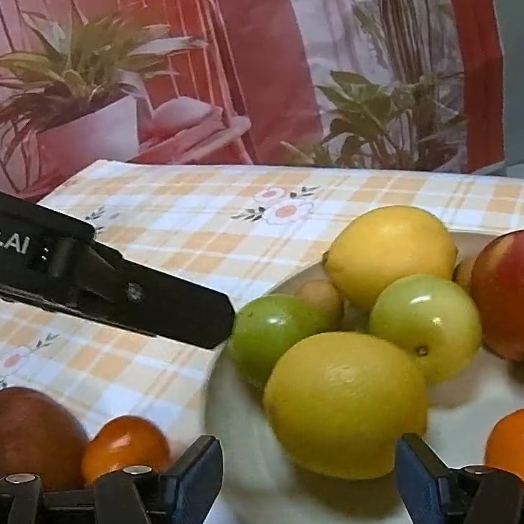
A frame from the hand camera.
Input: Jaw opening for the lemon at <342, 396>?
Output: About 2.3 inches across.
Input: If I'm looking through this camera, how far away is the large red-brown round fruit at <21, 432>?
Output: I'd estimate 7.9 inches.
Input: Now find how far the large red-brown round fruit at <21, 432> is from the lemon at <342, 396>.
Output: Around 5.4 inches, point to point.
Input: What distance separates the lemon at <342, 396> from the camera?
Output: 7.1 inches from the camera.
